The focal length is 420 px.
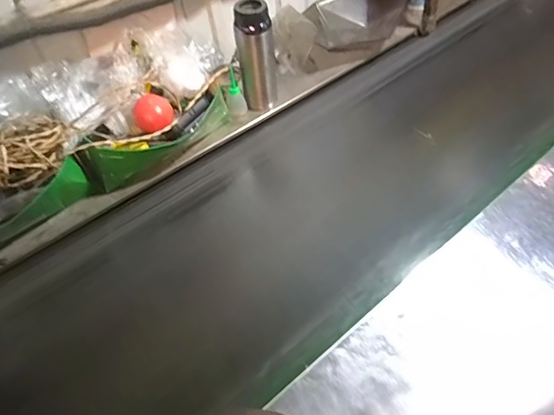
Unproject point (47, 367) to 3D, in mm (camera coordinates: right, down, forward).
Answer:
(-307, 214, 559)

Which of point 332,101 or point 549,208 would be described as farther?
point 332,101

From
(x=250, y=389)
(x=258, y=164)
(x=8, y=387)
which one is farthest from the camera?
(x=258, y=164)

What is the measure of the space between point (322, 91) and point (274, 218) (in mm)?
369

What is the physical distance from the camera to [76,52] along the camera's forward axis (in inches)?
32.43

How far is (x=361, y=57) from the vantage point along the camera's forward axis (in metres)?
1.12

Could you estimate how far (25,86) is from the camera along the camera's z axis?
0.74 m

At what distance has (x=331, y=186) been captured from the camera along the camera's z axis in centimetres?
106.9

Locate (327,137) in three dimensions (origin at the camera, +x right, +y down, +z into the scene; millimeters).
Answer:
(130, -181, 1086)

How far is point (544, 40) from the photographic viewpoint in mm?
1163

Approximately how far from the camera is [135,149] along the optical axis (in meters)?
0.81

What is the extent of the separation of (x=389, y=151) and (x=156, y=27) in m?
0.68

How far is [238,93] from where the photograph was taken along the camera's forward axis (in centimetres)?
95.2

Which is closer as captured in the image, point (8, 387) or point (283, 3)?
point (8, 387)

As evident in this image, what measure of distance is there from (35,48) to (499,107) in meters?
1.13

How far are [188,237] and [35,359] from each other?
13.24 inches

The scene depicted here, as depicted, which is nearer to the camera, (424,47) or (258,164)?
(258,164)

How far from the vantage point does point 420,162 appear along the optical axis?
1188 mm

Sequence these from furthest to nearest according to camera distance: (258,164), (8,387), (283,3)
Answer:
(283,3) → (258,164) → (8,387)

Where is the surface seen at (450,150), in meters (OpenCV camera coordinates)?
(0.481, -0.157, 1.155)

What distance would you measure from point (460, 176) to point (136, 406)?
968mm

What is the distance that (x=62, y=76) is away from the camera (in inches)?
31.25

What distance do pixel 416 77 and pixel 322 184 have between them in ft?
1.44
